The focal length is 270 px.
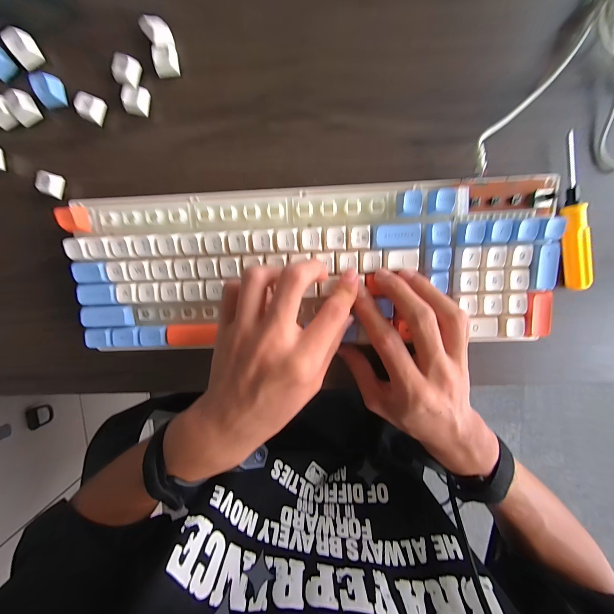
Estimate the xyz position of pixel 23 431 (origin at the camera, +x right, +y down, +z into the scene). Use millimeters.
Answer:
(-643, 281, 604)

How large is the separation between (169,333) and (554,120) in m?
0.364

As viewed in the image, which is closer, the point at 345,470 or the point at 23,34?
the point at 23,34

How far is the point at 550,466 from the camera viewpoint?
1.082 meters

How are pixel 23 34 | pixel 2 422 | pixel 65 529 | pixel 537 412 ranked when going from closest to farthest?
pixel 23 34 < pixel 65 529 < pixel 2 422 < pixel 537 412

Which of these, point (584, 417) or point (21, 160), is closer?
point (21, 160)

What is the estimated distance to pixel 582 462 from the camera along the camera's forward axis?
1101 millimetres

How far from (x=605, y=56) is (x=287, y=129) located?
0.831 ft

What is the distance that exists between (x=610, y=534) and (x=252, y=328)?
6.275 feet

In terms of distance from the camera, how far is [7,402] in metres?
0.573

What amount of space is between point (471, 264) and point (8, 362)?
0.874 m

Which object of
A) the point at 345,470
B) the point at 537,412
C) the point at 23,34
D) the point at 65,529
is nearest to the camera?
the point at 23,34

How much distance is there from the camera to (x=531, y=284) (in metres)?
0.208

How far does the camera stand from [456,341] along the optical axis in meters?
0.190

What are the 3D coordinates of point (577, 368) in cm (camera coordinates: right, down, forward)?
(104.6, 23.7, 102.9)

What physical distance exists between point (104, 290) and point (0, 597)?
0.247m

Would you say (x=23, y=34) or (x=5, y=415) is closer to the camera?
(x=23, y=34)

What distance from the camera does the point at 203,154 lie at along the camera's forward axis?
9.24 inches

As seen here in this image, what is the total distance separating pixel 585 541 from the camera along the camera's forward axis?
0.262 metres

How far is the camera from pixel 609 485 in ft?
3.662

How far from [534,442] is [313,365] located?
1.386 meters

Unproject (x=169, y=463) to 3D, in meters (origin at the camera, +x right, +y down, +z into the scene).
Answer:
(-0.103, 0.117, 0.201)

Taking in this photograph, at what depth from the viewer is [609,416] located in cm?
106.2
